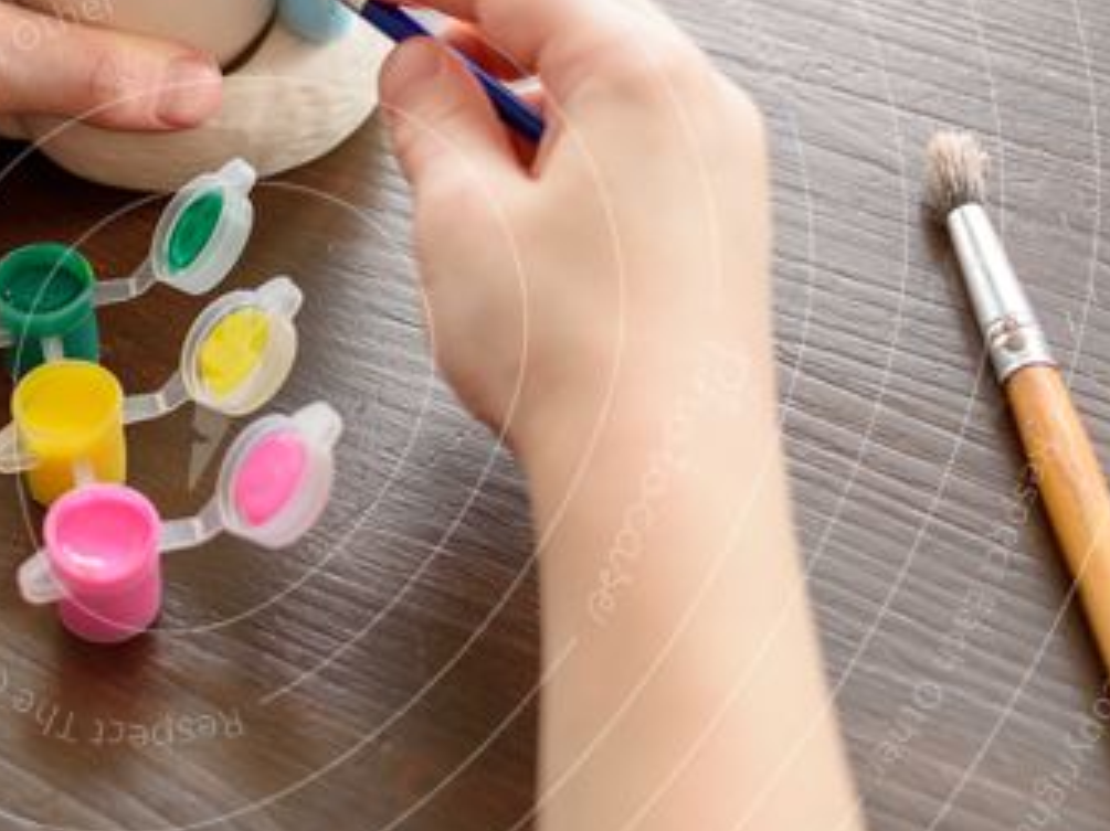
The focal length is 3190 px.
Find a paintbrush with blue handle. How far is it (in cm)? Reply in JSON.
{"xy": [369, 4], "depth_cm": 54.1}
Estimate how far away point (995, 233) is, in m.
0.524
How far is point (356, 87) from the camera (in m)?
0.550
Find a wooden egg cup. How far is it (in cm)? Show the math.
Pixel: (246, 124)
Opposite edges: (4, 134), (386, 57)
Span in the image = √((386 − 4)² + (134 − 57)²) = 390 px
Real span ≈ 6.7 cm
Depth = focal length × real span ÷ span in the image = 3190 × 6.7 ÷ 390 = 54.8 cm
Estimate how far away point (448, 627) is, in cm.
49.8
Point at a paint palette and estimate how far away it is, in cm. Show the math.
Pixel: (104, 415)
Opposite edges: (107, 640), (193, 180)
Span in the image = √((193 − 107)² + (640 − 180)²) = 468 px
Real span ≈ 7.5 cm
Depth = focal length × real span ÷ span in the image = 3190 × 7.5 ÷ 468 = 51.1 cm
